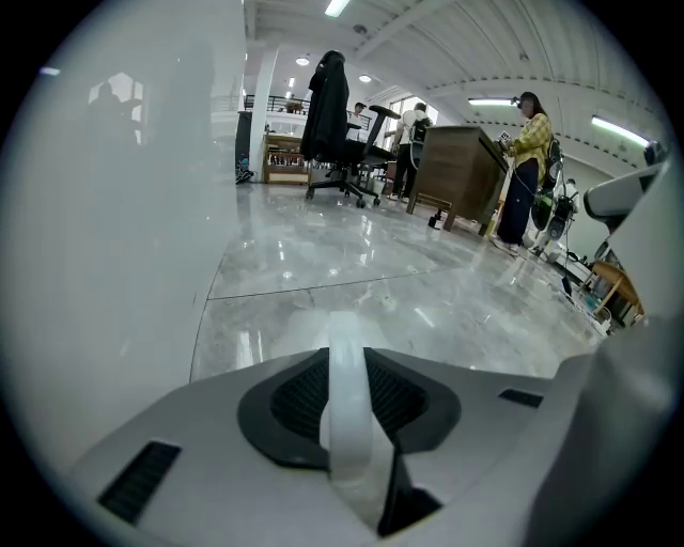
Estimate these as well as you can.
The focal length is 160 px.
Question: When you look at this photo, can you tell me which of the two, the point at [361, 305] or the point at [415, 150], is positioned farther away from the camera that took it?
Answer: point at [415, 150]

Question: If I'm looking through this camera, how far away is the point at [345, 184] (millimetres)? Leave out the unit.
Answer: 1184

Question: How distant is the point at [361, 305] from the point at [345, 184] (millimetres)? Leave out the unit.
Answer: 1189

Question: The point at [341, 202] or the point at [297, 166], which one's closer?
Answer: point at [341, 202]

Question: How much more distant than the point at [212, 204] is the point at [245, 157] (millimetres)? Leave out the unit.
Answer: 2024

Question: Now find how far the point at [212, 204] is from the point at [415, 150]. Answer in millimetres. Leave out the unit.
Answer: 2389

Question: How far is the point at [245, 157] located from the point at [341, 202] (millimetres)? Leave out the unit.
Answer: 2558

